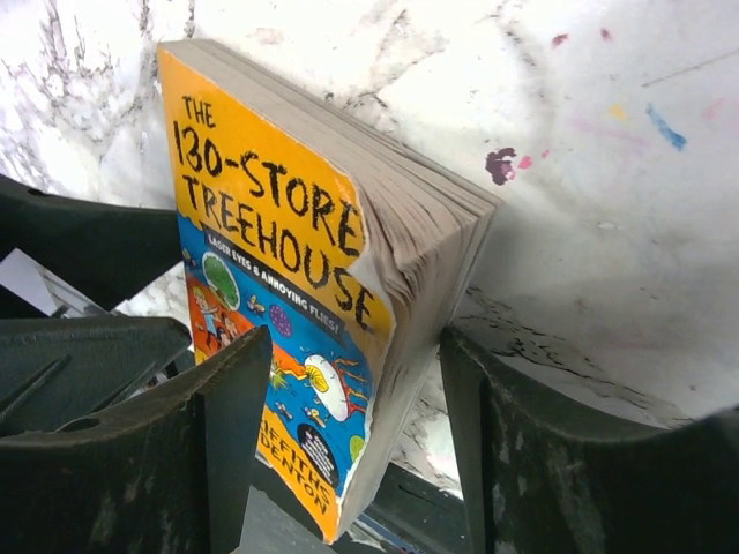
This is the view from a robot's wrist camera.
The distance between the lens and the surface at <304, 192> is 12.7 cm.
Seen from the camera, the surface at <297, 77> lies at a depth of 14.7 cm.
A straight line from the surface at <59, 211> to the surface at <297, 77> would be 13.9 cm long.
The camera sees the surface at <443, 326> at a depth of 14.3 cm.
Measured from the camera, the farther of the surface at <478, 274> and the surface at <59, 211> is the surface at <59, 211>.
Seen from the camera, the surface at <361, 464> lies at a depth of 16.9 cm.
